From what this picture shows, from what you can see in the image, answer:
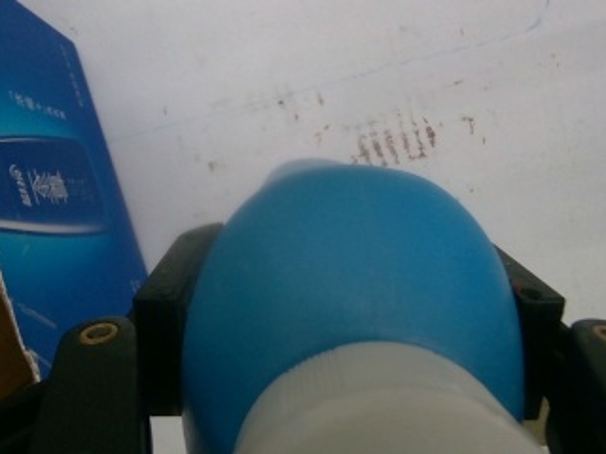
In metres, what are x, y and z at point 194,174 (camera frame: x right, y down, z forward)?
(-0.090, -0.043, 0.335)

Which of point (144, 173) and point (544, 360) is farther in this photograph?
point (144, 173)

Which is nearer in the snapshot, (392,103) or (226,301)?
(226,301)

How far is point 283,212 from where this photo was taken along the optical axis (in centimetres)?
7.6

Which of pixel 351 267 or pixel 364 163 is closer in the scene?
pixel 351 267

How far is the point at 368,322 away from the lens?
6.5 cm

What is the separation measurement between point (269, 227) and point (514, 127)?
0.331 metres

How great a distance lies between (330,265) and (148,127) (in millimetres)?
305

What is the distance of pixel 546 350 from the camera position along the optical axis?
77 millimetres

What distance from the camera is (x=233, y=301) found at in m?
0.071

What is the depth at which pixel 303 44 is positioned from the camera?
12.93 inches

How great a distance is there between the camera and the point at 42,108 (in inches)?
9.62

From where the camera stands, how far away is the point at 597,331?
69 millimetres

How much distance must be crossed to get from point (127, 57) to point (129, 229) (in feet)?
0.455

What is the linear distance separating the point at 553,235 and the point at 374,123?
179mm

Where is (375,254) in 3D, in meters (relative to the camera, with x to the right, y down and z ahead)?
(0.012, 0.005, 0.070)

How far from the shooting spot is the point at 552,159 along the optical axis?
0.346 m

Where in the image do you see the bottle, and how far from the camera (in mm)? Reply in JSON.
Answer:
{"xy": [355, 284], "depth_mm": 68}
